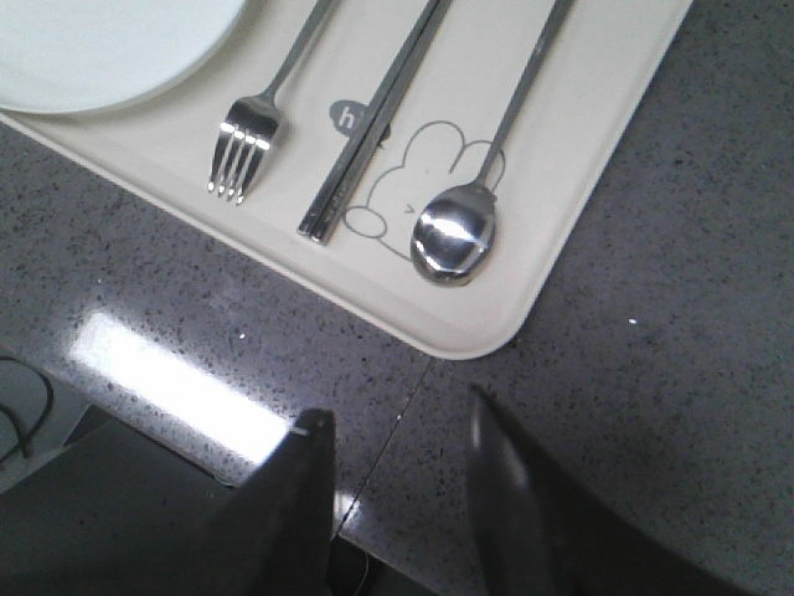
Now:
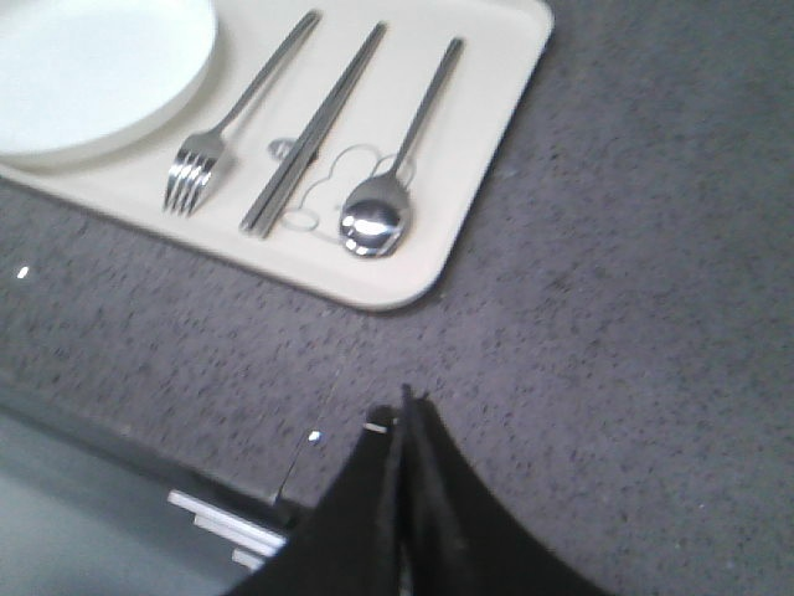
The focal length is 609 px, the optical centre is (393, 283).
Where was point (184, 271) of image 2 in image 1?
[236, 272]
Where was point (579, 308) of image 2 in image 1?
[667, 374]
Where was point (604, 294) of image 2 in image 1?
[698, 360]
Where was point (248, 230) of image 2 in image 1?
[308, 235]
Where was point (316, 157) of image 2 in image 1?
[388, 133]
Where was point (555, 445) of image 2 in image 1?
hidden
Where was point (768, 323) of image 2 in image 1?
out of view
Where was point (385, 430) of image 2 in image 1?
on the gripper
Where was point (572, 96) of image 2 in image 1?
[716, 69]
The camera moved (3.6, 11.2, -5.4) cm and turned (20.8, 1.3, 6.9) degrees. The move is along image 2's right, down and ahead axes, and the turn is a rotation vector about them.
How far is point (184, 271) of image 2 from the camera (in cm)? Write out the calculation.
Same point in image 1: (236, 272)
Lens distortion: small
With the camera's turn undone = (236, 272) rotated by (-20.8, -1.3, -6.9) degrees = (224, 524)
Disparity in y = 524 - 271 = 253 px
Pixels from centre = 524 - 283 = 241 px
Depth = (focal length · move down - pixels from centre · move ahead) / disparity = (609 · 11.2 - 241 · (-5.4)) / 253 = (6820.8 - (-1301.4)) / 253 = 8122.2 / 253 = 32.1 cm
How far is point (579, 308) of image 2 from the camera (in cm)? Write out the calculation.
Same point in image 1: (667, 374)
Lens distortion: small
With the camera's turn undone = (667, 374) rotated by (-20.8, -1.3, -6.9) degrees = (707, 582)
Disparity in y = 582 - 308 = 274 px
Pixels from centre = 582 - 283 = 299 px
Depth = (focal length · move down - pixels from centre · move ahead) / disparity = (609 · 11.2 - 299 · (-5.4)) / 274 = (6820.8 - (-1614.6)) / 274 = 8435.4 / 274 = 30.8 cm
